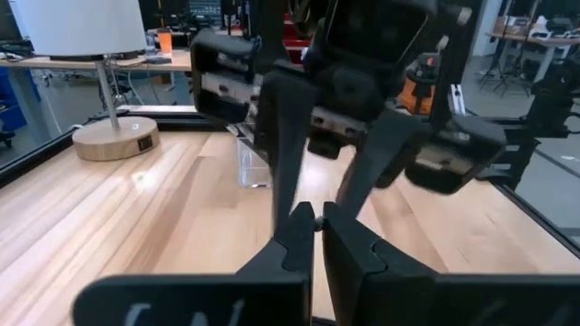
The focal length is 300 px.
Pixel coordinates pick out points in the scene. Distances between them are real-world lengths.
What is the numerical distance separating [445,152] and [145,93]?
8.278ft

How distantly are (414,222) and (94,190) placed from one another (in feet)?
1.426

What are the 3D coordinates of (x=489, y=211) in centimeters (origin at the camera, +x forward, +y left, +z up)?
(38.9, -26.4, -6.5)

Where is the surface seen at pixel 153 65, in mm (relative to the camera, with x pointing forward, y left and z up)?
(1692, 780, 555)

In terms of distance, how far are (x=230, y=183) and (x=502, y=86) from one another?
177.27 inches

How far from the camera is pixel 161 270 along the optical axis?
29.3 cm

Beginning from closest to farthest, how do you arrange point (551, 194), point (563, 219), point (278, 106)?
point (278, 106)
point (563, 219)
point (551, 194)

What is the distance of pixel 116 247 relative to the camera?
1.044ft

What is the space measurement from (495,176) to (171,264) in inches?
18.74

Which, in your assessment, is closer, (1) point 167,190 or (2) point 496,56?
(1) point 167,190

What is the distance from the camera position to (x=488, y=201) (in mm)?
411

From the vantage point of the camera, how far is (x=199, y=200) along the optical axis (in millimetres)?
401

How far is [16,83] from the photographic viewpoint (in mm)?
2138

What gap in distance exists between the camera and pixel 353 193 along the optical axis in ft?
0.470

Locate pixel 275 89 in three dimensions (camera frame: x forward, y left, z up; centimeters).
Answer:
(15.6, 0.8, 3.8)

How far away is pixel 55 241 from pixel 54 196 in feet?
0.346

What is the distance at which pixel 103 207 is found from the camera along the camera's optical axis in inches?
15.12

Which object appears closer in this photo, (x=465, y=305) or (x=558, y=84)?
(x=465, y=305)

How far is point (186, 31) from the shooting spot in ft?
7.631

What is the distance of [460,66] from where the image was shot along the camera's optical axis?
1.838 feet

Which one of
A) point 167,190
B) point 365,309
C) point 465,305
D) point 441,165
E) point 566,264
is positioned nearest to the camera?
point 465,305

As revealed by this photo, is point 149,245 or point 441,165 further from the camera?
point 149,245

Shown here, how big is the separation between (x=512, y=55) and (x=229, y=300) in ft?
16.378
